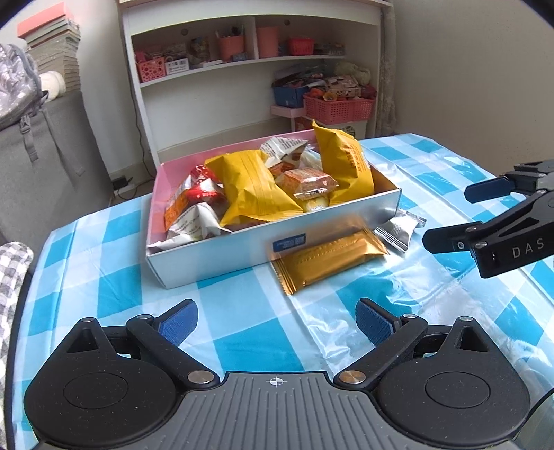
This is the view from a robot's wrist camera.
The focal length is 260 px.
Which is farther from the spot the photo was taken from, the big yellow bag at pixel x=253, y=187 or the pink basket at pixel x=339, y=107?
the pink basket

From the camera, how far is the gold packet at pixel x=329, y=260?
23.0 cm

Has the silver box at pixel x=277, y=232 got more than 30 cm of space between it and the camera?
nope

How much more distant than the blue-checked tablecloth at pixel x=242, y=346 is the silver packet at pixel x=398, y=230?
5.5 cm

As seen in the photo, which lies farther from the camera: the white shelf at pixel x=242, y=62 or the spot at pixel x=363, y=188?
the white shelf at pixel x=242, y=62

Which is closer to where the photo was taken from, the spot at pixel x=474, y=336 or the spot at pixel x=113, y=171?
the spot at pixel x=474, y=336

What's the camera's distance to the spot at pixel x=194, y=164?
35.1 cm

